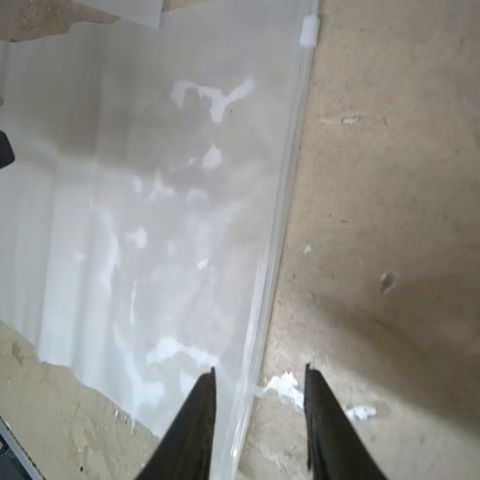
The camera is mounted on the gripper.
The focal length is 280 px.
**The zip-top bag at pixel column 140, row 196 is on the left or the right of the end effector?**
left

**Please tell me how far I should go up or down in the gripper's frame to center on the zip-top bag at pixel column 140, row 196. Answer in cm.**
up 2.1 cm

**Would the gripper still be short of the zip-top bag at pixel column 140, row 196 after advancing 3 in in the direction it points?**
yes

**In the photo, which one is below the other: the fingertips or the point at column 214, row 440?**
the point at column 214, row 440

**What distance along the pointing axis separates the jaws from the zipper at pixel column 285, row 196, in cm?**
7.3 cm

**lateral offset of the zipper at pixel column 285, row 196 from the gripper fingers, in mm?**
right 14 mm

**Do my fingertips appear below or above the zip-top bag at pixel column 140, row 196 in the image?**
below

